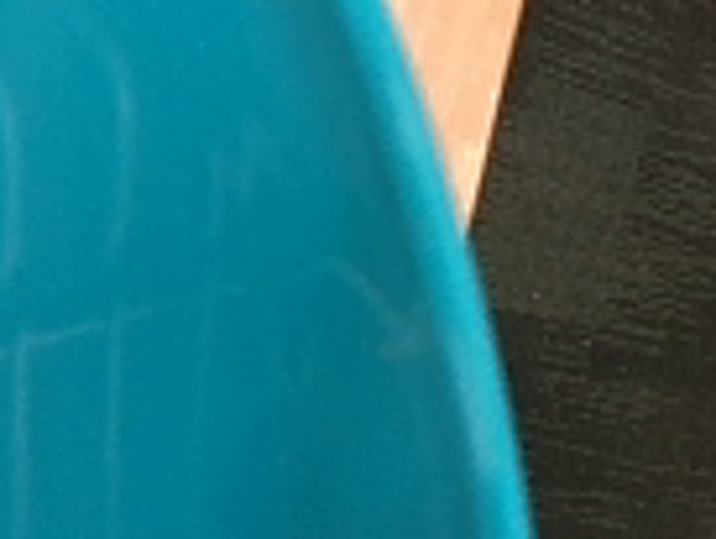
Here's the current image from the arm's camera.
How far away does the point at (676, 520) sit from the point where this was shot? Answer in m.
1.59 metres
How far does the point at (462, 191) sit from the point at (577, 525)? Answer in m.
1.13 metres
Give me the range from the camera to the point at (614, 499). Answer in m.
1.53 metres
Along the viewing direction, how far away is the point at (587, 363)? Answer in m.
1.48 metres
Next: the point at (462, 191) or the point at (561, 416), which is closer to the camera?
the point at (462, 191)
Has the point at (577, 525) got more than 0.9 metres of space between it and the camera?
yes
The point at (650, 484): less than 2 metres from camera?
yes
